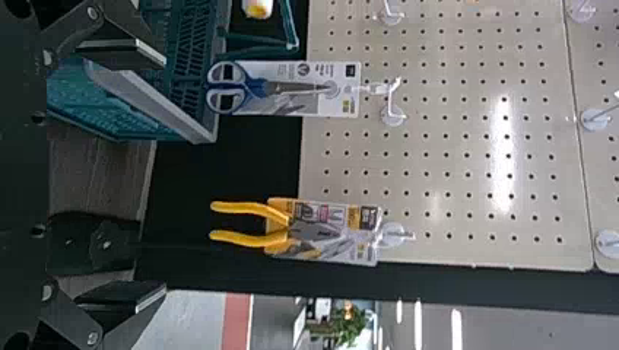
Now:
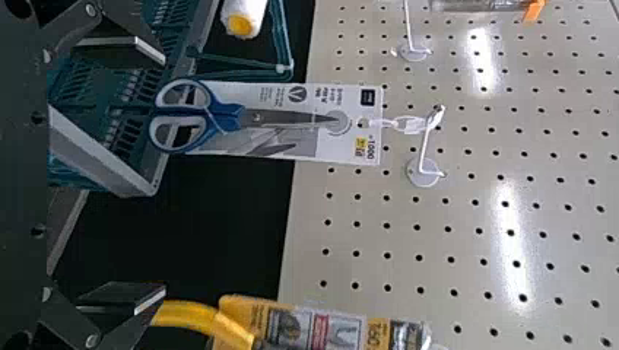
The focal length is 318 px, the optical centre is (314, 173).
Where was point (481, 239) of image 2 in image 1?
[426, 160]
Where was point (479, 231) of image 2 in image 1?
[426, 154]
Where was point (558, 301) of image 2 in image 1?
[468, 195]
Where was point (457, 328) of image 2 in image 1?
[406, 213]
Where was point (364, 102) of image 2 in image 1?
[348, 74]
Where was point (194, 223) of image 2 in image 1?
[237, 157]
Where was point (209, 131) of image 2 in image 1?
[247, 98]
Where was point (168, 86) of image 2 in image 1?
[214, 67]
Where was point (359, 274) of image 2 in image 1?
[348, 184]
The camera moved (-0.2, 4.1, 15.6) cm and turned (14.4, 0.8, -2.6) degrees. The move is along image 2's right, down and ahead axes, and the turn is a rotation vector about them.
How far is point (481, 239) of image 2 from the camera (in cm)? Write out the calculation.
Same point in image 1: (426, 160)
Lens distortion: small
Corrected for the turn = (426, 160) rotated by (-14.4, -0.8, 2.6) degrees = (422, 246)
Disparity in x = 422 - 481 = -59 px
Pixels from centre = 422 - 314 = 108 px
Depth = (focal length * move right - pixels from centre * move ahead) / disparity = (318 * (-0.2) - 108 * 15.6) / (-59) = (-63.6 - 1684.8) / (-59) = -1748.4 / (-59) = 29.6 cm
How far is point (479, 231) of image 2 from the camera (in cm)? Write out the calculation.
Same point in image 1: (426, 154)
Lens distortion: small
Corrected for the turn = (426, 154) rotated by (-14.4, -0.8, 2.6) degrees = (422, 240)
Disparity in x = 422 - 479 = -57 px
Pixels from centre = 422 - 314 = 108 px
Depth = (focal length * move right - pixels from centre * move ahead) / disparity = (318 * (-0.2) - 108 * 15.6) / (-57) = (-63.6 - 1684.8) / (-57) = -1748.4 / (-57) = 30.7 cm
